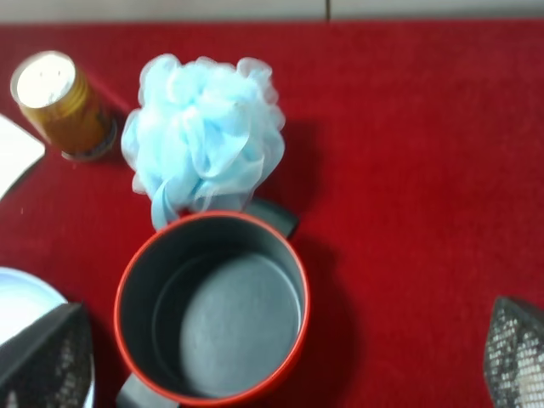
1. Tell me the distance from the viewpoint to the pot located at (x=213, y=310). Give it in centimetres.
approx. 44.1 centimeters
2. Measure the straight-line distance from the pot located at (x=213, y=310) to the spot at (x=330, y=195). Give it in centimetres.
approx. 15.0 centimeters
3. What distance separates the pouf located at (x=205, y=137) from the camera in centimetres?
approx. 40.3 centimeters
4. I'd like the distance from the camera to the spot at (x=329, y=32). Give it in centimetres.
approx. 56.4 centimeters
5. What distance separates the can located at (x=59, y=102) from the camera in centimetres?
approx. 45.1 centimeters
